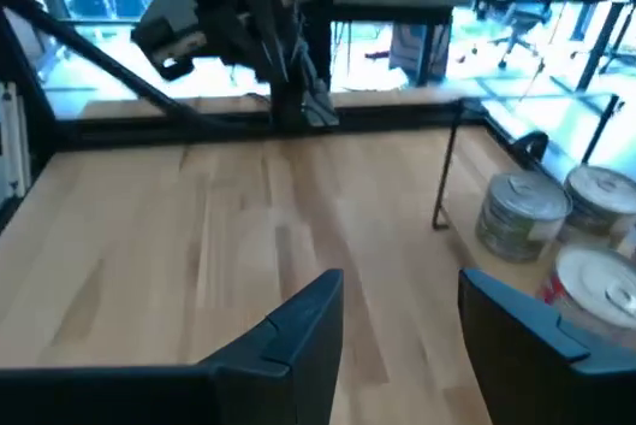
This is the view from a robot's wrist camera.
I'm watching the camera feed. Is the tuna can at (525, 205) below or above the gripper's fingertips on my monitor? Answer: Above
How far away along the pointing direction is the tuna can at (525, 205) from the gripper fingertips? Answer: Approximately 0.275 m
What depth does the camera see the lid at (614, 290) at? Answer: Approximately 0.317 m
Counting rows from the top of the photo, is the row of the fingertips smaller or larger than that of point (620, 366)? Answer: Smaller
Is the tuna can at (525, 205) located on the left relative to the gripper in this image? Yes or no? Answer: No
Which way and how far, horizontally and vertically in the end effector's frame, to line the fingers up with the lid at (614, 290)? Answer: Right 0.189 m; down 0.112 m
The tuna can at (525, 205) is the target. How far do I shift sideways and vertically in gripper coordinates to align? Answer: Right 0.145 m; down 0.070 m
